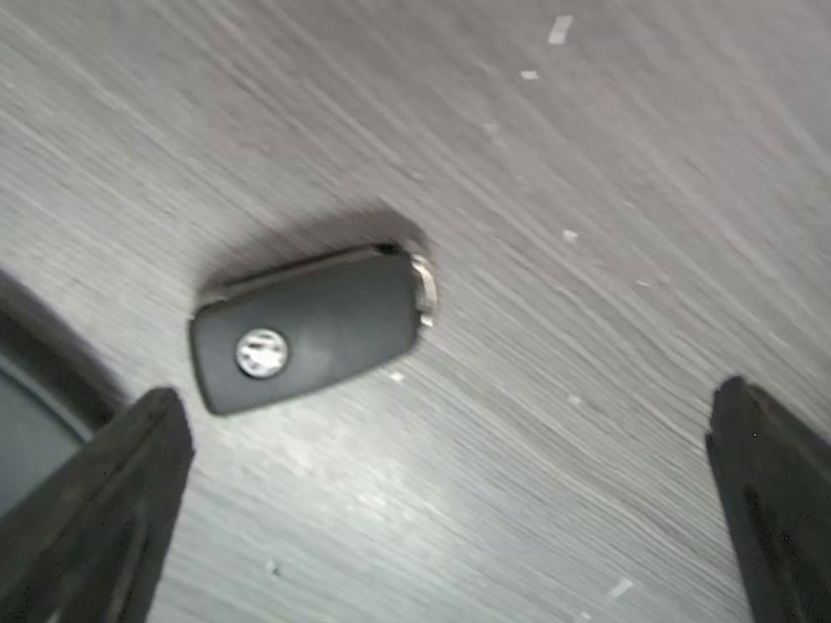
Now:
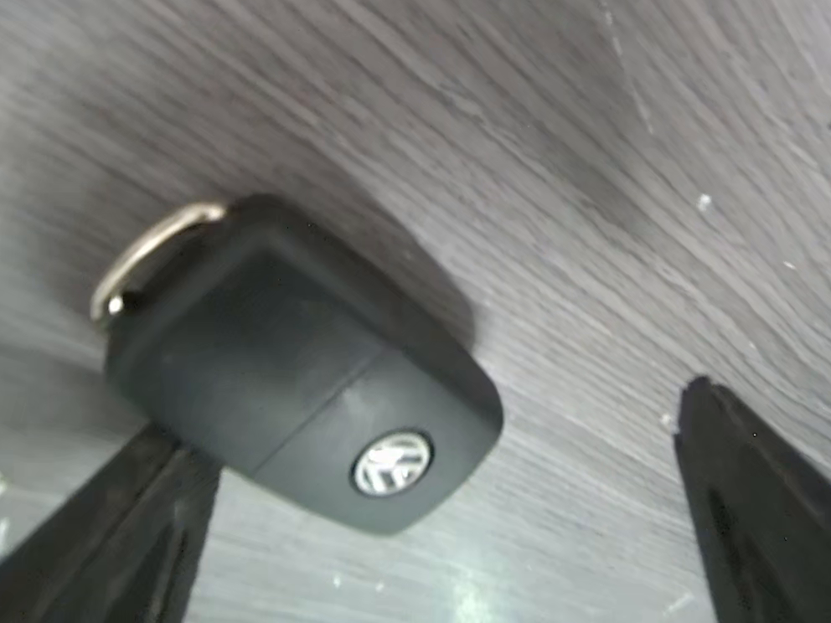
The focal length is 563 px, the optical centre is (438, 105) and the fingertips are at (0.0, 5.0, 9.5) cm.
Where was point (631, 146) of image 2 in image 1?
[515, 199]
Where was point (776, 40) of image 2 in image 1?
[595, 136]
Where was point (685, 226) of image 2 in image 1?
[562, 253]
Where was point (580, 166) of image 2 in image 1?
[485, 211]
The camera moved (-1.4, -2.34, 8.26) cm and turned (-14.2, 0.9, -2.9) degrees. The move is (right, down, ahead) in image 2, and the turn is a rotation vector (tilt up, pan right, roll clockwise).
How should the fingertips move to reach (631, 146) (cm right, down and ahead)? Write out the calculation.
In image 1: (515, 199)
Lens distortion: small
With the camera's turn undone = (515, 199) rotated by (14.2, -0.9, 2.9) degrees = (504, 62)
Disparity in x = 504 - 631 = -127 px
Pixels from centre = 504 - 438 = 66 px
Depth = (focal length × move right - pixels from centre × move ahead) / disparity = (563 × (-1.4) - 66 × 8.26) / (-127) = (-788.2 - 545.16) / (-127) = -1333.36 / (-127) = 10.5 cm
Right of the camera = (x - centre x) × depth / focal length = (631 - 438) × 10.5 / 563 = 3.6 cm
Down from the camera = (y - centre y) × depth / focal length = (146 - 105) × 10.5 / 563 = 0.8 cm
Offset = (right, down, depth) - fingertips = (3.6, 0.8, 10.5) - (0.0, 5.0, 9.5) = (3.6, -4.2, 1.0) cm
Would closing now pinch that exact spot? no
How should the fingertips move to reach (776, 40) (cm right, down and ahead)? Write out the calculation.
In image 1: (595, 136)
Lens distortion: small
With the camera's turn undone = (595, 136) rotated by (14.2, -0.9, 2.9) degrees = (590, 3)
Disparity in x = 590 - 776 = -186 px
Pixels from centre = 590 - 438 = 152 px
Depth = (focal length × move right - pixels from centre × move ahead) / disparity = (563 × (-1.4) - 152 × 8.26) / (-186) = (-788.2 - 1255.52) / (-186) = -2043.72 / (-186) = 11.0 cm
Right of the camera = (x - centre x) × depth / focal length = (776 - 438) × 11.0 / 563 = 6.6 cm
Down from the camera = (y - centre y) × depth / focal length = (40 - 105) × 11.0 / 563 = -1.3 cm
Offset = (right, down, depth) - fingertips = (6.6, -1.3, 11.0) - (0.0, 5.0, 9.5) = (6.6, -6.3, 1.5) cm
Would closing now pinch that exact spot? no
